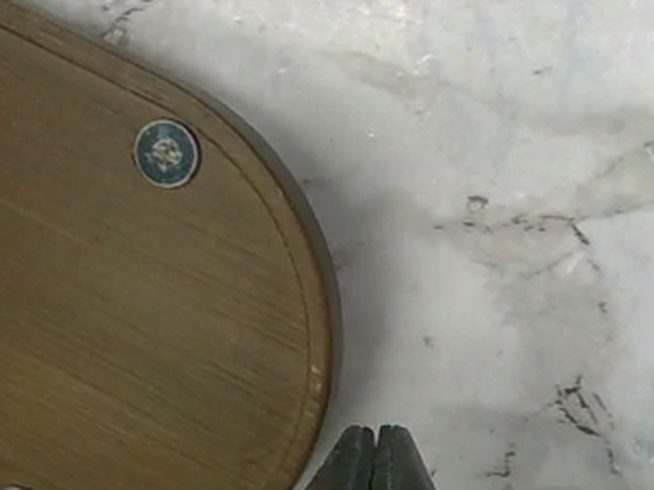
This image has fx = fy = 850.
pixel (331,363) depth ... 15.6 cm
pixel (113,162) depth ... 15.8 cm
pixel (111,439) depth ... 16.5 cm
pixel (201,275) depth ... 15.7 cm
